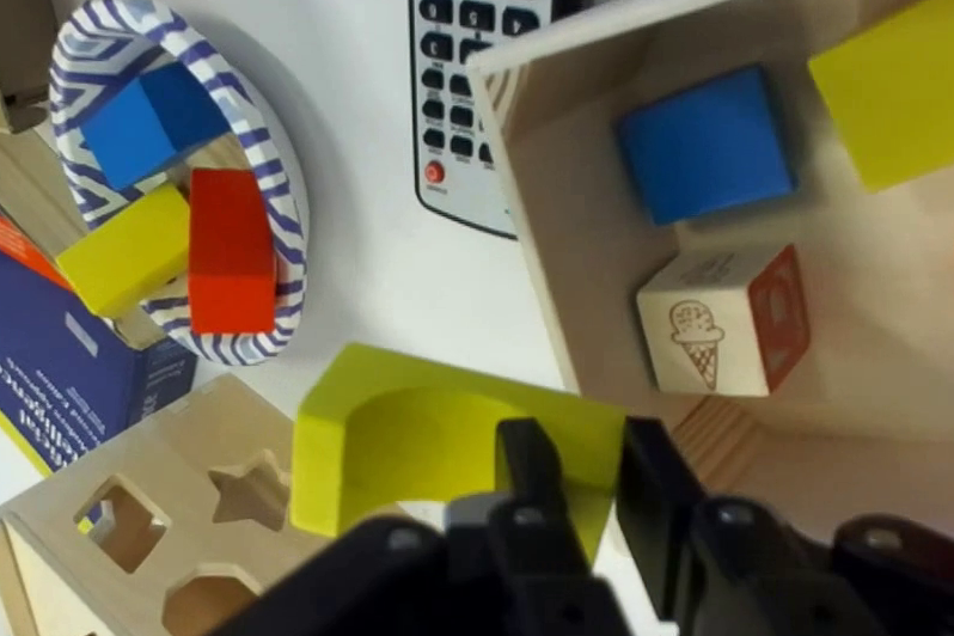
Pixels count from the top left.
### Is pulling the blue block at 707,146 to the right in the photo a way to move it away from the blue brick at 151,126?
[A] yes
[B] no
A

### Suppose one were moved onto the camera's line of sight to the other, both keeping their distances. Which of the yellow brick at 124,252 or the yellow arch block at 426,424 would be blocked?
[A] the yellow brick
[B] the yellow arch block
A

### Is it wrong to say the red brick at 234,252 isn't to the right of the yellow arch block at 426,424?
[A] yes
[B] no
B

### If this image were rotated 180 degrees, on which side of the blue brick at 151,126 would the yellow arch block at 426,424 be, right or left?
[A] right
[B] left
B

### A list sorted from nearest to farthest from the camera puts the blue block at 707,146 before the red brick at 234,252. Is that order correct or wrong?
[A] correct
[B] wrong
A

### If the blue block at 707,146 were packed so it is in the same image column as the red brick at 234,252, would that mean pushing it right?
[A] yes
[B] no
B

